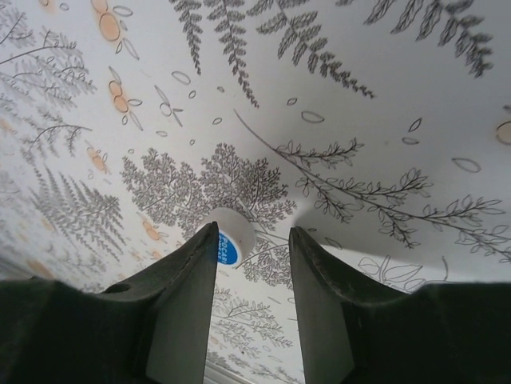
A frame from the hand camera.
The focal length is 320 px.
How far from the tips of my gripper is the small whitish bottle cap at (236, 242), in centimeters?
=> Approximately 1.3cm.
